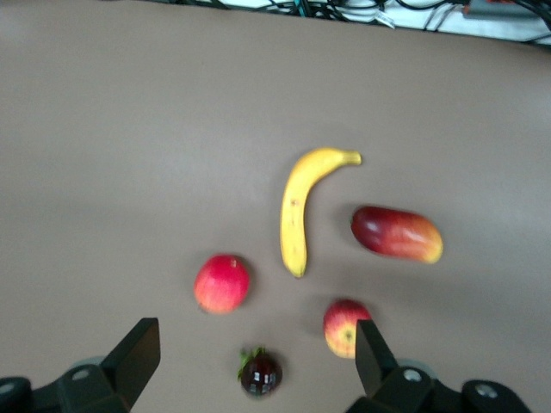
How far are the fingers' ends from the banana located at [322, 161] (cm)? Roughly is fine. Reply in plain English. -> The gap between the jaw tips and the banana located at [322, 161] is about 32 centimeters.
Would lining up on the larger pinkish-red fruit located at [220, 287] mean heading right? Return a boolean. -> False
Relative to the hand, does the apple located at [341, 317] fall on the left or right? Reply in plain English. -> Relative to the end effector, the apple located at [341, 317] falls on the right.
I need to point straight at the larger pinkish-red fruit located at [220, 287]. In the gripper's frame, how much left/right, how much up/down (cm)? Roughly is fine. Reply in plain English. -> The sideways and vertical offset from the gripper's axis to the larger pinkish-red fruit located at [220, 287] is 7 centimeters to the left and 7 centimeters down.
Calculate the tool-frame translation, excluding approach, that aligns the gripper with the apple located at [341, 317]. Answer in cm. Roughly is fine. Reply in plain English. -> In gripper coordinates, pointing the fingers straight at the apple located at [341, 317] calls for a shift of 9 centimeters to the right and 10 centimeters down.
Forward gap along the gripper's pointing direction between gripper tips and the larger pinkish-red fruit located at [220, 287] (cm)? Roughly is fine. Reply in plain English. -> The remaining forward travel before the fingers are even with the larger pinkish-red fruit located at [220, 287] is 27 centimeters.
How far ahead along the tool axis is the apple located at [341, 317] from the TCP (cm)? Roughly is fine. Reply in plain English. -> Depth-wise, along the approach, the apple located at [341, 317] lies in front of the fingers by 26 centimeters.
